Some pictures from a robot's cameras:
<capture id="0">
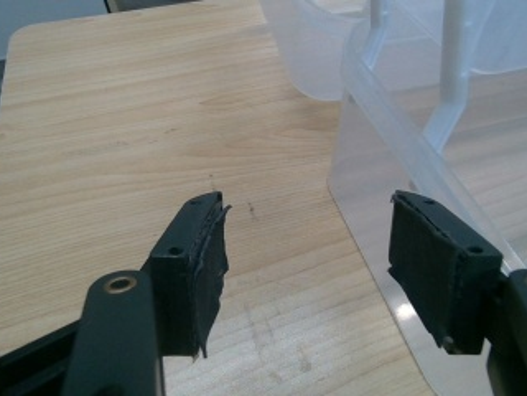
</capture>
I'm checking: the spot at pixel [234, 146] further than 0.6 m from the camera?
no
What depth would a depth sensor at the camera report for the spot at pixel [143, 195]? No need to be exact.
From the lens, the spot at pixel [143, 195] is about 0.25 m away.
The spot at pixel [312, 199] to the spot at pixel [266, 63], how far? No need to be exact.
The estimated distance from the spot at pixel [266, 63] to the spot at pixel [312, 199] is 0.16 m.
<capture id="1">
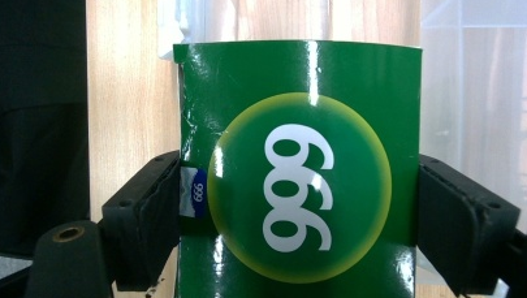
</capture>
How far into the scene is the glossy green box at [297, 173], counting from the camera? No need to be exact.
The photo places the glossy green box at [297, 173] at a depth of 0.08 m.
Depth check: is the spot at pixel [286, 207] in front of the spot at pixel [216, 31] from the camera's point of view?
yes
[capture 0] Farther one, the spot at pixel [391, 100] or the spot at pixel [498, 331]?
For the spot at pixel [391, 100] versus the spot at pixel [498, 331], the deeper object is the spot at pixel [391, 100].
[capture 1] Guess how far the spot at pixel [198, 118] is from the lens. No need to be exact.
The photo places the spot at pixel [198, 118] at a depth of 0.08 m.
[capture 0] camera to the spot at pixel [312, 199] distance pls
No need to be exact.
The spot at pixel [312, 199] appears at a camera distance of 0.25 m.
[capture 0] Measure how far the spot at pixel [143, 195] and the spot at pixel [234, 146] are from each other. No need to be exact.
The distance of the spot at pixel [143, 195] from the spot at pixel [234, 146] is about 0.08 m.
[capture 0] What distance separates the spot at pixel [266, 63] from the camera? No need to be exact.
Measured from the camera, the spot at pixel [266, 63] is 0.34 m away.
